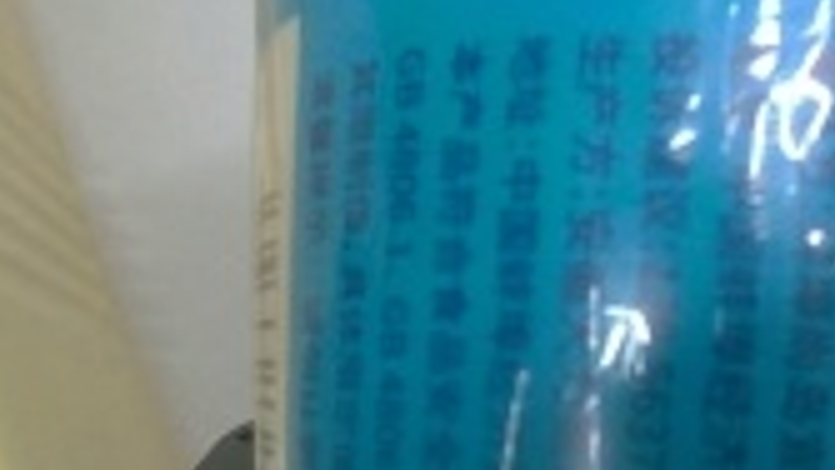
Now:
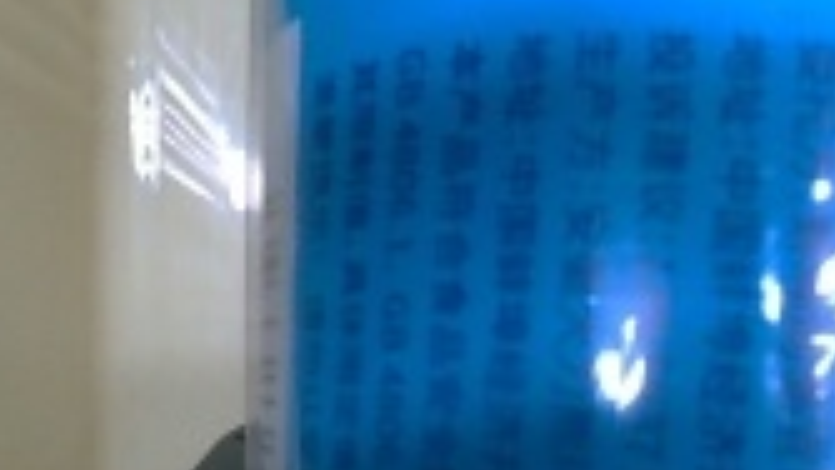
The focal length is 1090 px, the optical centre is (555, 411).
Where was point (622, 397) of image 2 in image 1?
moved
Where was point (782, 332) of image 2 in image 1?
moved
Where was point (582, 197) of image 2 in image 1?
moved
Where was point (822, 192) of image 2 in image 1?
moved
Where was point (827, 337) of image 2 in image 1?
moved
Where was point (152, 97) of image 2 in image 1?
out of view
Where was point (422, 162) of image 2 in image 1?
moved
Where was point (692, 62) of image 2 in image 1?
moved
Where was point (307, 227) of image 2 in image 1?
on the gripper
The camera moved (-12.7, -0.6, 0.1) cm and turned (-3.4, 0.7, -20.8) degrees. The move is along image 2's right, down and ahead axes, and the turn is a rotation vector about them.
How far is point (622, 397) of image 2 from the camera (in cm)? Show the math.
In image 1: it moved, so can't triangulate
Depth by eye: about 5.5 cm
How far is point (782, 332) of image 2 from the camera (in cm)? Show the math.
In image 1: it moved, so can't triangulate
Depth by eye: about 5.5 cm
